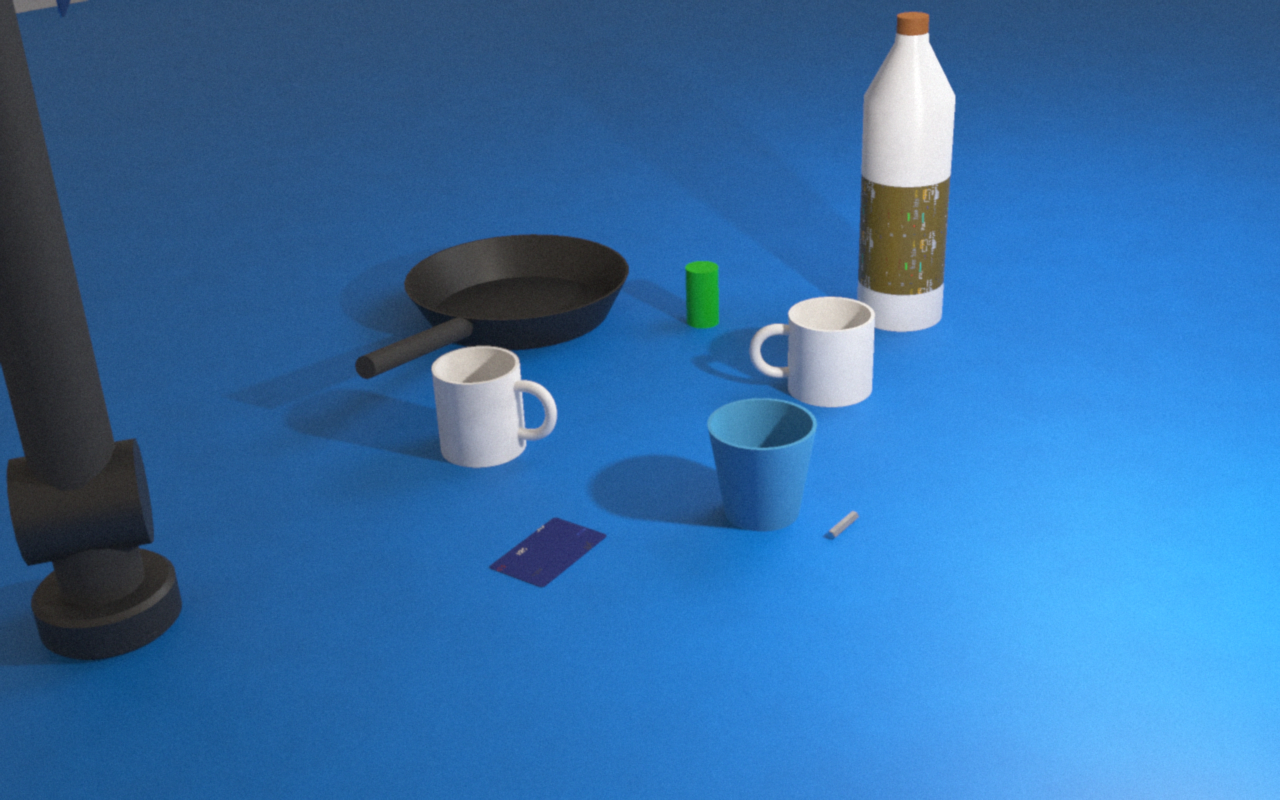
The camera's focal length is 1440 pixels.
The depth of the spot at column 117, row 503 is 1.00 m.
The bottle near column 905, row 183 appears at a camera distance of 1.41 m.
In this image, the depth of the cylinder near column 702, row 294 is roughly 1.49 m.
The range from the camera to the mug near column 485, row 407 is 1.24 m.
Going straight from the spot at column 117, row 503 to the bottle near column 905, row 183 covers 0.80 m.
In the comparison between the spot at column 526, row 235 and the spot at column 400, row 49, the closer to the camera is the spot at column 526, row 235.
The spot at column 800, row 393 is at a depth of 1.35 m.
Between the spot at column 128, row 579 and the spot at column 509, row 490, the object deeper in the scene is the spot at column 509, row 490.
